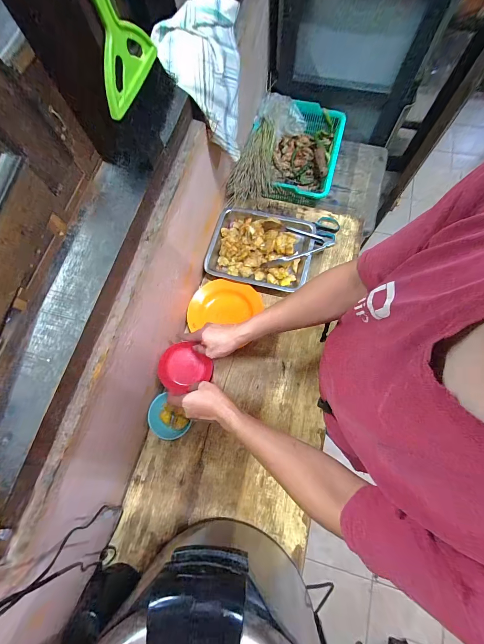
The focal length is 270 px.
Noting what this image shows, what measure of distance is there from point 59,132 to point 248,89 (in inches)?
31.36

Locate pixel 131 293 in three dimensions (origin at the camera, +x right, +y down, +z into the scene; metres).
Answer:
(-0.198, -0.052, 0.484)

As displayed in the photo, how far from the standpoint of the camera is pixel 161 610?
327 millimetres

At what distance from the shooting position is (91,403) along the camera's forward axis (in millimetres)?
426

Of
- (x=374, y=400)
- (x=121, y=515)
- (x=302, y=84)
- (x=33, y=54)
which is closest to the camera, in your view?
(x=374, y=400)

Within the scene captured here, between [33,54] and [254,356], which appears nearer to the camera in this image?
[33,54]

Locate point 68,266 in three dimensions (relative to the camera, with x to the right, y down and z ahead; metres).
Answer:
(-0.282, -0.090, 0.439)

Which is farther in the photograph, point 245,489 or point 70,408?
point 245,489

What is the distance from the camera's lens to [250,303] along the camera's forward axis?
31.88 inches

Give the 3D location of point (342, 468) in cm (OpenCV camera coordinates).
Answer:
(15.0, 21.9, 40.3)

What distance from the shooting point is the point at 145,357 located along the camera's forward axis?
1.915ft

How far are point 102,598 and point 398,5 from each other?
1824mm

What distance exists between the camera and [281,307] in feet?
1.663

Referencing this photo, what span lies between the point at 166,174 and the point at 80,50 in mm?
213

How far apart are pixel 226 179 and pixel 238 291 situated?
0.348 m

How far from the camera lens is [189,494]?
0.661m

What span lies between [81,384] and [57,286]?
6.27 inches

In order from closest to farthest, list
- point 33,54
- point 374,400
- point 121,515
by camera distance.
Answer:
1. point 374,400
2. point 33,54
3. point 121,515

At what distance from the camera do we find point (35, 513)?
1.252 ft

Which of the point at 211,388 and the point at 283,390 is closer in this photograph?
the point at 211,388

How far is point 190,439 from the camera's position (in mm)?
699

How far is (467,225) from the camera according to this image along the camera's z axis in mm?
245

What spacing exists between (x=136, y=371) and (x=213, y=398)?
0.181 meters
